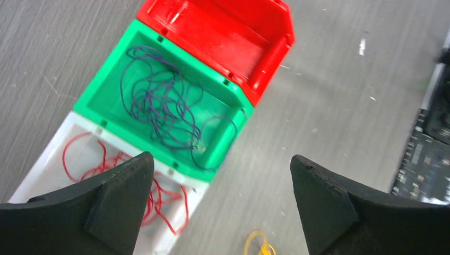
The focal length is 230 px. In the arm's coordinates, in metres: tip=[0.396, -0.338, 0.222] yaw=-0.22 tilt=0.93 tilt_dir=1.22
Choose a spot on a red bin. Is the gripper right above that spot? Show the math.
Red bin: pixel (235, 33)
Spot straight below the gripper: (201, 147)
Error right in the image: about 0.051 m
Error up in the image: about 0.174 m
Image right, in the arm's axes = (cos(yaw), sin(yaw)) = (cos(-0.22), sin(-0.22)) = (0.976, -0.218)
Image up, in the arm's axes = (-sin(yaw), cos(yaw)) = (0.218, 0.976)
Move = error right * image right + error up * image up = 0.051 * (0.976, -0.218) + 0.174 * (0.218, 0.976) = (0.088, 0.159) m
New position = tip + move = (0.396, -0.338) + (0.088, 0.159) = (0.484, -0.179) m
Distance to move = sqrt(0.088^2 + 0.159^2) = 0.182 m
Lined up (within 0.02 m)? 0.182 >= 0.02, so no
